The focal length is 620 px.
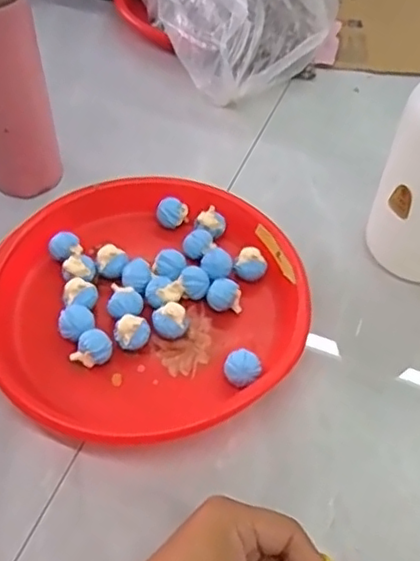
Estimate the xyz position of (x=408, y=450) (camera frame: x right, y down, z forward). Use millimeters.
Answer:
(142, 122, 453)

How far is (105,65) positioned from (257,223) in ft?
1.180

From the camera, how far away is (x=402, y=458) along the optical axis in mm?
450

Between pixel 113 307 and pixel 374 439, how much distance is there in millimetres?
222

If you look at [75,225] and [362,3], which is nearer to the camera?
[75,225]

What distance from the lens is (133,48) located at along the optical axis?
79.6 cm

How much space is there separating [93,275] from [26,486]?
0.570ft

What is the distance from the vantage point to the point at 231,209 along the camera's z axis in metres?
0.560

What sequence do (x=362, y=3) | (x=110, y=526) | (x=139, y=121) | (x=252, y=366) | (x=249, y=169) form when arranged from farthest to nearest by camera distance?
(x=362, y=3) > (x=139, y=121) > (x=249, y=169) > (x=252, y=366) > (x=110, y=526)

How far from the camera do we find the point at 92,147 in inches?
27.26

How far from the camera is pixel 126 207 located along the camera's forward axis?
572mm

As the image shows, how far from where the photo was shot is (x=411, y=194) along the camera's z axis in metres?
0.487

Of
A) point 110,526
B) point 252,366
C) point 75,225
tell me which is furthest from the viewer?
point 75,225

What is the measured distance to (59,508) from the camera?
16.80 inches

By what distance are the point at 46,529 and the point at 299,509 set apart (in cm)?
16.9

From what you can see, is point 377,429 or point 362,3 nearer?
point 377,429

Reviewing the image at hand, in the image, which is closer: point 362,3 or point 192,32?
point 192,32

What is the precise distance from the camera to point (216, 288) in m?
0.515

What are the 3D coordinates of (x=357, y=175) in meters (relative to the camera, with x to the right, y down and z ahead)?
(0.149, -0.106, 0.624)

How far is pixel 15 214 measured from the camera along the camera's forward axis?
59.5cm

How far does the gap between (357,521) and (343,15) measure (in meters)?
0.658

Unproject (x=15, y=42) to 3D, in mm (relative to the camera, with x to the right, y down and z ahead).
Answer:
(-155, -189, 488)

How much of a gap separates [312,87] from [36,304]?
42.2 cm
